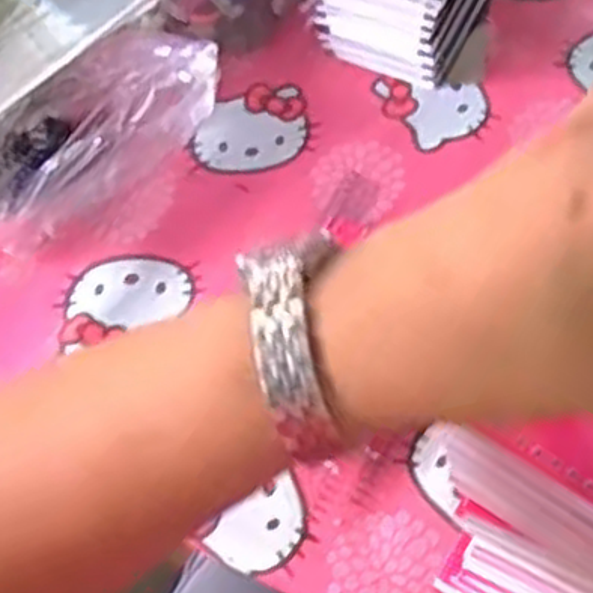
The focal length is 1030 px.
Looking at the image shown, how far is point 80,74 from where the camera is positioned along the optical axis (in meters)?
0.709

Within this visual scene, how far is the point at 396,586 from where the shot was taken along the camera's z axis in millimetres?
565

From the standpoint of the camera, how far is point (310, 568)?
578mm

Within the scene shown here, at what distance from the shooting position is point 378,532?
579mm

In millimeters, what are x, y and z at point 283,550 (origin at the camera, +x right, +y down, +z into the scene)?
(-6, 142, 584)

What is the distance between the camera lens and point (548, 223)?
244mm

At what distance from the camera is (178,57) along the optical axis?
0.703m

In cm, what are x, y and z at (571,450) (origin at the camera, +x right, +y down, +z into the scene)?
(8.9, 5.0, 32.5)

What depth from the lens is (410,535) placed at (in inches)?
22.66

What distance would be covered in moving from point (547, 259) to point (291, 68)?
0.530m

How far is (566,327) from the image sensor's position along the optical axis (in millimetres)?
245

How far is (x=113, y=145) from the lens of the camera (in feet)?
2.197

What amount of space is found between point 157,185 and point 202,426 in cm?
45.8

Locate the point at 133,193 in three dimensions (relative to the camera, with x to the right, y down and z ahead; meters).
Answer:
(-0.107, -0.069, 0.698)

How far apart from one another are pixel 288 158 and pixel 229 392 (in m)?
0.467
